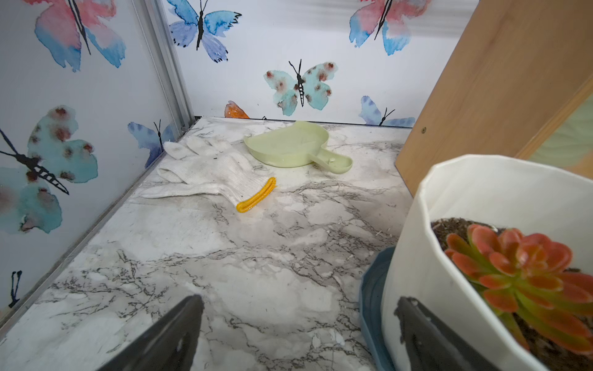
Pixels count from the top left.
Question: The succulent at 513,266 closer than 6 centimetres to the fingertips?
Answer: nope

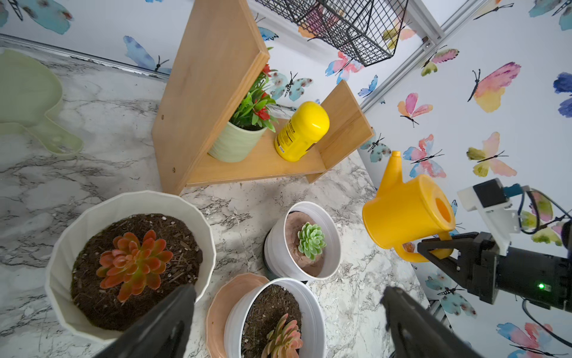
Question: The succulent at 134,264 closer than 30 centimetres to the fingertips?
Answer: yep

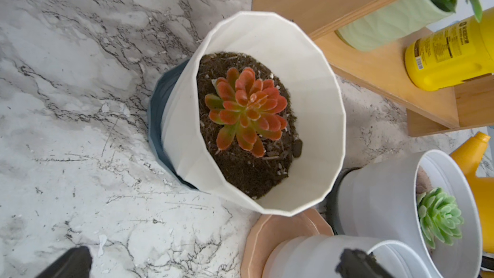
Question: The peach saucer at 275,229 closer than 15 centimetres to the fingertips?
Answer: nope

